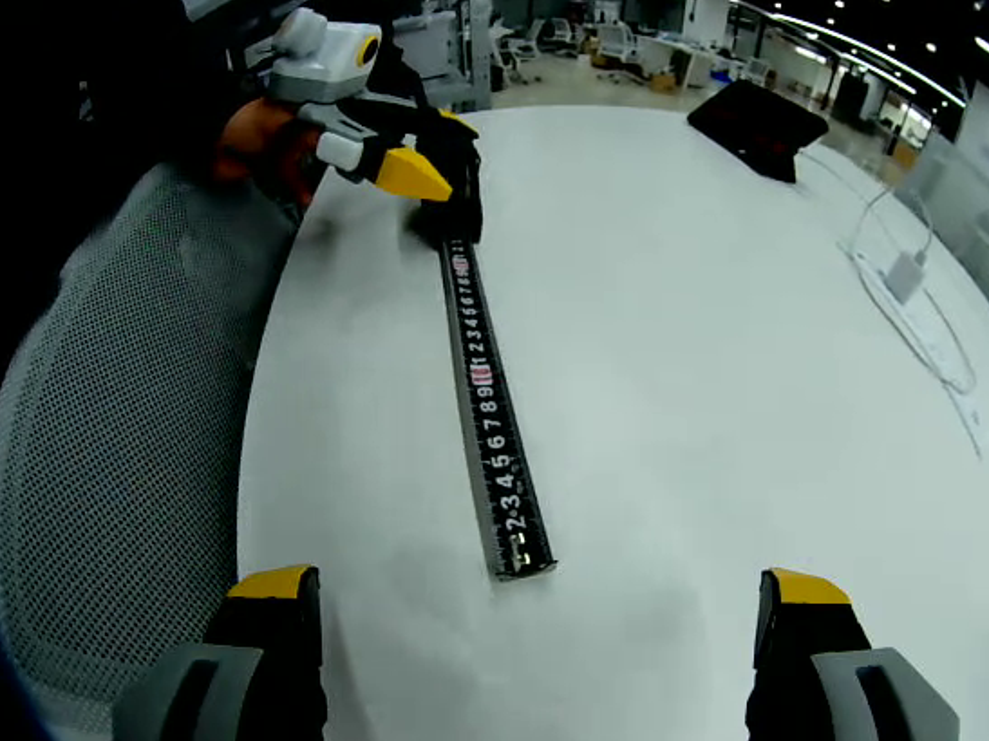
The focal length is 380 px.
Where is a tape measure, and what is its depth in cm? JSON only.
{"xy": [521, 548], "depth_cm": 14.6}
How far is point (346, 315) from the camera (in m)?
0.237
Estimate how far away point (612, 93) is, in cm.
260.5
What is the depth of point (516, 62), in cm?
309.6
